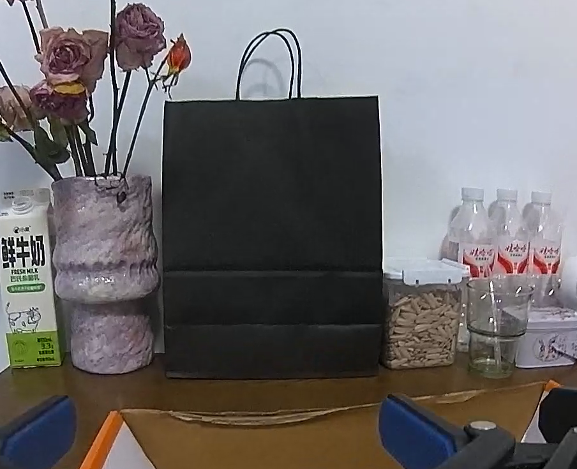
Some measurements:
How far away does the surface at column 101, row 341 sit from the point where this was shot?
The distance from the camera to the surface at column 101, row 341 is 52.9 cm.

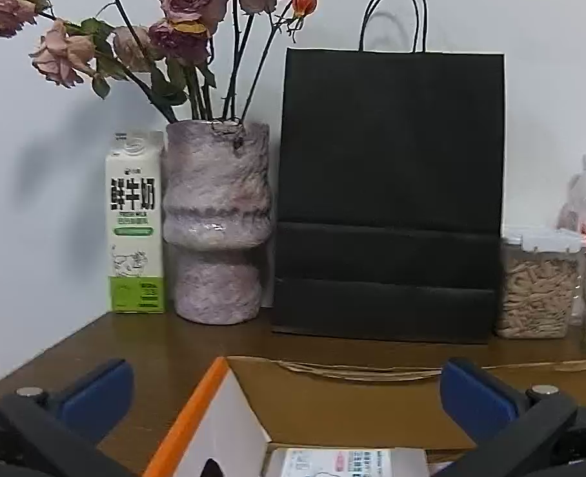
How far away does the surface at column 466, row 174 sit from the point where this was shot?
The distance from the camera to the surface at column 466, row 174 is 49.6 cm.

